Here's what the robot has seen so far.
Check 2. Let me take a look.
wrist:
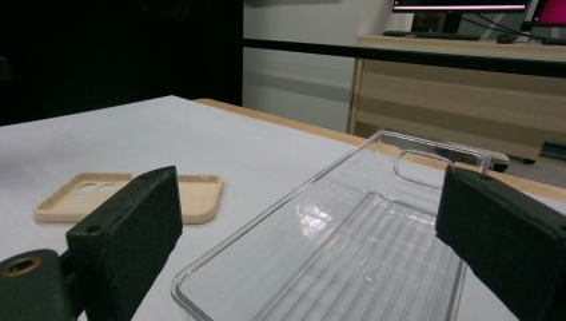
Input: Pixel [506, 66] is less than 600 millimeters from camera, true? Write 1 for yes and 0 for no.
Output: 0
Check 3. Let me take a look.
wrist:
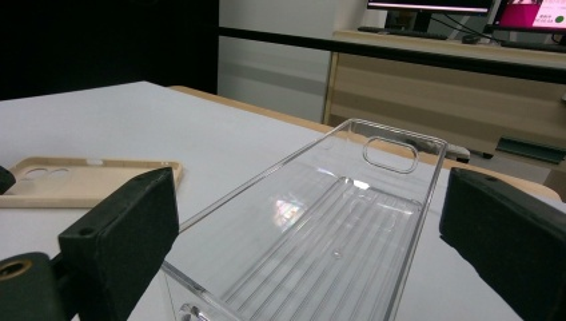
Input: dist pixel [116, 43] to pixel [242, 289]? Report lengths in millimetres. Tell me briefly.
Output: My estimate is 1466 millimeters.
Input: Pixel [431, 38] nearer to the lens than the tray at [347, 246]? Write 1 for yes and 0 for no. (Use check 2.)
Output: 0
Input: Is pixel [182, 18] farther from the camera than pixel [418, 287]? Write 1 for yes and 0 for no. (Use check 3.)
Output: 1
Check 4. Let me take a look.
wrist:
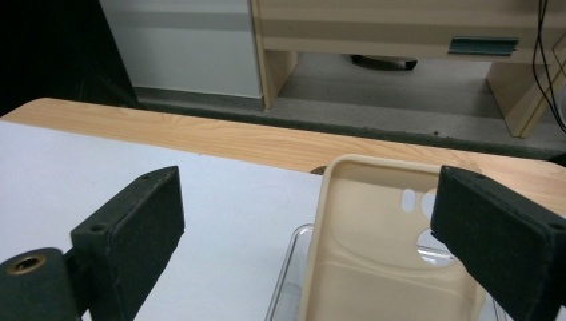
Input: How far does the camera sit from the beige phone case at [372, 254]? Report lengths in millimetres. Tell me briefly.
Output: Roughly 151 millimeters.
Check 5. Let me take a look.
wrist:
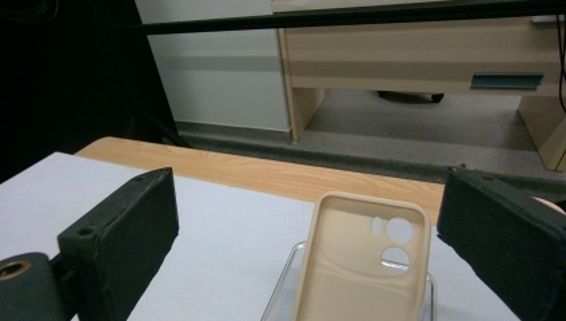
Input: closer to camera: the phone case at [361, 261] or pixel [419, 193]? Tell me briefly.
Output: The phone case at [361, 261] is closer.
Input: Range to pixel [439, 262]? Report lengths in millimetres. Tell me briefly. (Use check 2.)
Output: 229 millimeters, roughly.
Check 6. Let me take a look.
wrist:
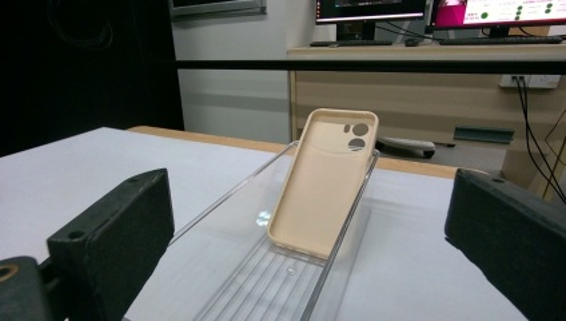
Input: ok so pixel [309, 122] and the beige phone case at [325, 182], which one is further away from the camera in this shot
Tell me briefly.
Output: Pixel [309, 122] lies farther out.
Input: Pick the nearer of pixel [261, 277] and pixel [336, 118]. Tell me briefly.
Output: That's pixel [261, 277].
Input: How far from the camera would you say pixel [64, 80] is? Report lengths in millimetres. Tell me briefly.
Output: Somewhere near 1277 millimeters.
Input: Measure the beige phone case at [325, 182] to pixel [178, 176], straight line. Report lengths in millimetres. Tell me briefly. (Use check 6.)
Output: 246 millimeters or so.
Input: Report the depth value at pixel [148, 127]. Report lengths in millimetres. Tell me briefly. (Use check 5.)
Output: Looks like 1563 millimeters.
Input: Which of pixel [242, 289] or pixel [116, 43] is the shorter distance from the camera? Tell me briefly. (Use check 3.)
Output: Looks like pixel [242, 289].
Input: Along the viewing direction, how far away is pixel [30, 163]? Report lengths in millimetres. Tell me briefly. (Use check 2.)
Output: Approximately 365 millimeters.
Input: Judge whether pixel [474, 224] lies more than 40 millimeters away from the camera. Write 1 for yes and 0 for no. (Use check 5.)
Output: 1
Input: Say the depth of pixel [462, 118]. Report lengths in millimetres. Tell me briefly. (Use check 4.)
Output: The camera is 1398 millimeters from pixel [462, 118].
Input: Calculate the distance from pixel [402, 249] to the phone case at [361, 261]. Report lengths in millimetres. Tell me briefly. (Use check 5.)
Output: Somewhere around 30 millimeters.
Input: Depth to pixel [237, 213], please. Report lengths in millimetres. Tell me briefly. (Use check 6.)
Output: Looks like 254 millimeters.
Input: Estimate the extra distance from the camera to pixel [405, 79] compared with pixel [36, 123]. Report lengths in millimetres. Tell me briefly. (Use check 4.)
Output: The gap is 1266 millimeters.
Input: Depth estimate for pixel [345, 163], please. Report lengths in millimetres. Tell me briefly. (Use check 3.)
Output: It's 332 millimeters away.
